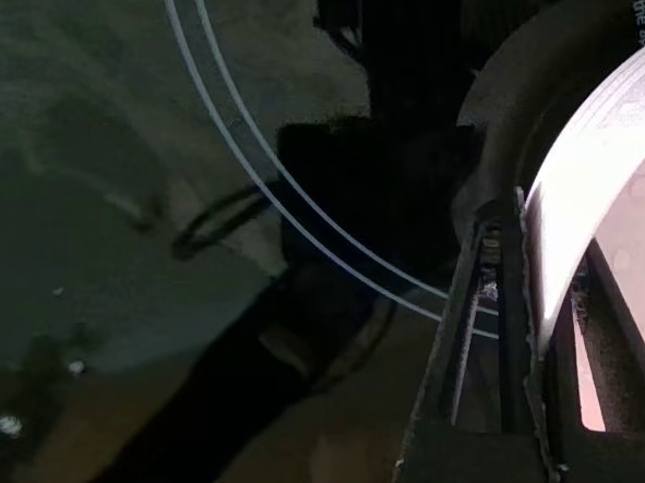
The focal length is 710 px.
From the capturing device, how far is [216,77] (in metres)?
0.168

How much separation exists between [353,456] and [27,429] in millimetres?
82

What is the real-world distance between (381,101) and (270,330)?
0.214 feet

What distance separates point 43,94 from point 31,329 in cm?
5.6

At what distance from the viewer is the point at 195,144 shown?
0.585ft

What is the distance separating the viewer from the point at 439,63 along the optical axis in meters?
0.161

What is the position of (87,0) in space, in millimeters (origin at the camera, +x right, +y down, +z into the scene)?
(-50, -53, 168)

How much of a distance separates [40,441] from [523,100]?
0.148m

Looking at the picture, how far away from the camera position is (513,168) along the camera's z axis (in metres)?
0.168

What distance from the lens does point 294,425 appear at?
194mm

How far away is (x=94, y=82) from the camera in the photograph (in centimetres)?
17.7

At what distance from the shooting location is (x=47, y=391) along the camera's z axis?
190mm

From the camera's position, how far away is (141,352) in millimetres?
187

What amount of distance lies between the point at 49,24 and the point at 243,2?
0.146ft

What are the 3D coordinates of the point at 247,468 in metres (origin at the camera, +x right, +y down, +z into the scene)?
(-0.019, 0.061, 0.197)

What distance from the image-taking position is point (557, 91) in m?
0.160

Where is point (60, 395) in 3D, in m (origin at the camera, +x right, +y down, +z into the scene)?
(-0.064, 0.039, 0.191)
